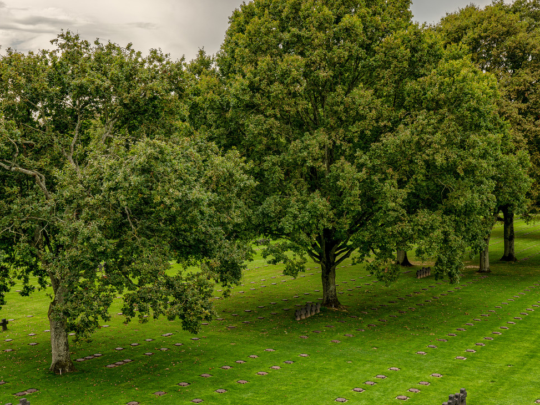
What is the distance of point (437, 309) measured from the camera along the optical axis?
28.4 metres

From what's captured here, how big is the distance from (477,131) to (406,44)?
5.49 m

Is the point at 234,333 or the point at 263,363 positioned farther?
the point at 234,333

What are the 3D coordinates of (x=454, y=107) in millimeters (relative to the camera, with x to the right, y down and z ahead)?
(8327, -4321, 24946)

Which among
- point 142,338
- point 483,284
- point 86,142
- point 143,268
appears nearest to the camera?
point 143,268

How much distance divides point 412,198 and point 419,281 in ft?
39.5

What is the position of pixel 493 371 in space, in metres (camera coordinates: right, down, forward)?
(7.56, 5.73, 18.89)

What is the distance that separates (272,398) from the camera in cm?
1640

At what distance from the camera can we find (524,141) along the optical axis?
34923mm

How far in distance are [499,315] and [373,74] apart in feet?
42.9

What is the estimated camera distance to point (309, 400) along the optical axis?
641 inches

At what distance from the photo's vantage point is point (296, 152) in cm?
2331

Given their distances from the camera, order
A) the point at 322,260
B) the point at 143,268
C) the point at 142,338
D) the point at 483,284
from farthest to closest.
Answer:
the point at 483,284 → the point at 322,260 → the point at 142,338 → the point at 143,268

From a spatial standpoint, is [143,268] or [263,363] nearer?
[143,268]

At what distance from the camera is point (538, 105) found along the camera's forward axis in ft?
120

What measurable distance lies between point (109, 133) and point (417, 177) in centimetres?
1272

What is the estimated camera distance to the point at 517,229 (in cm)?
6826

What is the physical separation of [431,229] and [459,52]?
30.7 ft

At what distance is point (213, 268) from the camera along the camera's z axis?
17947mm

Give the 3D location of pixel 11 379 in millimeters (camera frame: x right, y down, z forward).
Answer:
(-8475, 5814, 17757)

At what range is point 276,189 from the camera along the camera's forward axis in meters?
24.2

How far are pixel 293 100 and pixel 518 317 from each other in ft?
48.9
